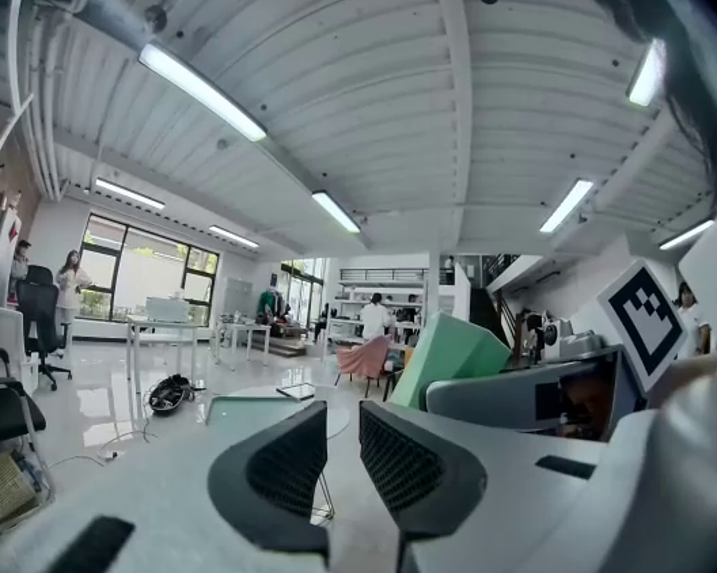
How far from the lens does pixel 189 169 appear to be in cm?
216.5

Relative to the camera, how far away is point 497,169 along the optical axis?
2.07 meters

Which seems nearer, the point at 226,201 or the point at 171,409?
the point at 171,409

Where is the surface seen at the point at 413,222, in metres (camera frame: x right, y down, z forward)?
(1.008, -1.184, 3.670)

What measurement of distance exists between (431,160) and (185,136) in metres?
2.86

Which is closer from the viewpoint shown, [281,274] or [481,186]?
[481,186]

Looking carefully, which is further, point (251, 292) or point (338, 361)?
point (251, 292)

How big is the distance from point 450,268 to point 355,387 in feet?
19.34

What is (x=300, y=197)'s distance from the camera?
3.11m

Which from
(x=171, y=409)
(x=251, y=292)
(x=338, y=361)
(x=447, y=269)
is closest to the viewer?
(x=171, y=409)

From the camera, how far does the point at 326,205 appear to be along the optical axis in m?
2.67

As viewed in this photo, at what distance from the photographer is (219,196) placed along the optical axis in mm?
2932

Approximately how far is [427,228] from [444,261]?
12.747 feet

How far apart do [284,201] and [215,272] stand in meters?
3.29

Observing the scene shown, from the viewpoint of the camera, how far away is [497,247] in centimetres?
380.5

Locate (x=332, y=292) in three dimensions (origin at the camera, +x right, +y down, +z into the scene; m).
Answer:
(-0.738, 0.167, 5.701)

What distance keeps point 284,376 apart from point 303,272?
3.44 metres

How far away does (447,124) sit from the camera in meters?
1.64

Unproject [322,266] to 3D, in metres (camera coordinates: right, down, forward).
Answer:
(-1.066, -0.596, 6.054)

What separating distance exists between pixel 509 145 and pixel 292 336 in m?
6.16

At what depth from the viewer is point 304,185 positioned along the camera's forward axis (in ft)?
8.13

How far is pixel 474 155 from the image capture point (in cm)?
196.0

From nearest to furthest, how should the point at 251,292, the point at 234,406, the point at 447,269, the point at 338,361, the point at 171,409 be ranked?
1. the point at 234,406
2. the point at 171,409
3. the point at 338,361
4. the point at 251,292
5. the point at 447,269
